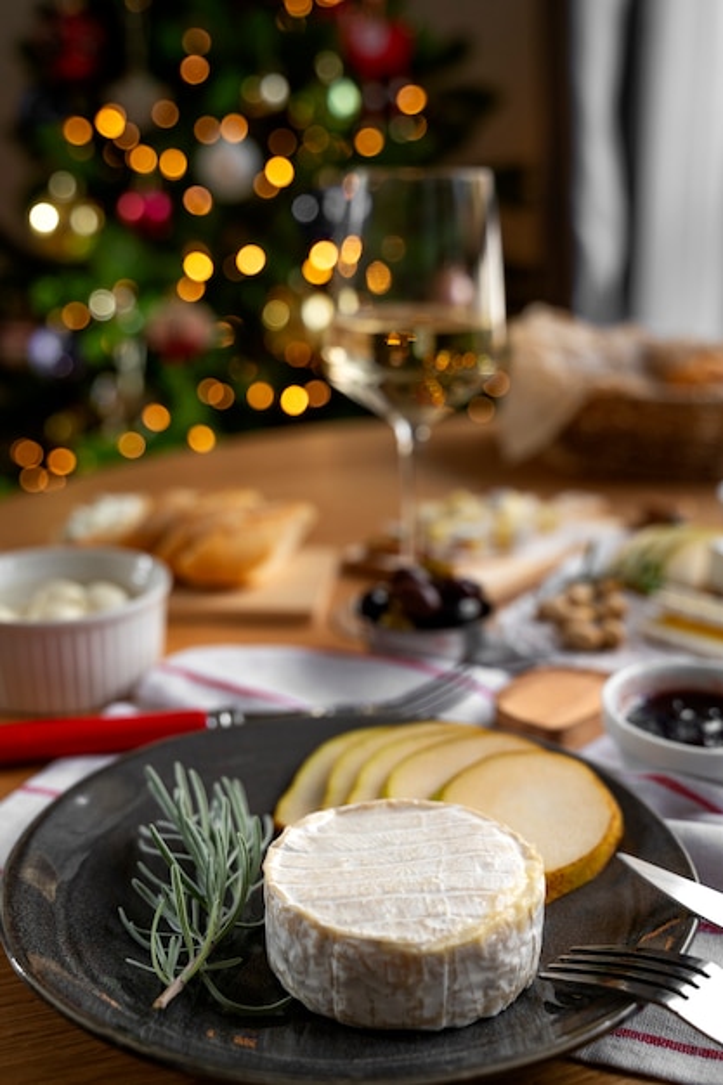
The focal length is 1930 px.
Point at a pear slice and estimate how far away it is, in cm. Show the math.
Pixel: (547, 810)
Opposite edges: (470, 765), (612, 853)
Apparent size = √((612 − 470)² + (853 − 765)²) = 167 px
Actual size ≈ 5.7 cm
Distance from the camera = focal length × actual size / apparent size = 1930 × 5.7 / 167 = 65.9 cm
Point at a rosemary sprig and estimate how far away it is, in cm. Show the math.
Pixel: (198, 883)
Opposite edges: (165, 1007), (198, 775)
Apparent size = √((198 − 165)² + (1007 − 775)²) = 234 px
Actual size ≈ 7.6 cm
Distance from the camera = focal length × actual size / apparent size = 1930 × 7.6 / 234 = 62.7 cm
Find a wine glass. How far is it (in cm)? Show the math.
Pixel: (416, 304)
Opposite edges: (403, 560), (420, 168)
Apparent size = √((420 − 403)² + (560 − 168)²) = 392 px
Actual size ≈ 18.2 cm
Distance from the camera = focal length × actual size / apparent size = 1930 × 18.2 / 392 = 89.6 cm
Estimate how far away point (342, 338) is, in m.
0.898
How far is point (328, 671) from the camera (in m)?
0.842
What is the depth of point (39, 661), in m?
0.800
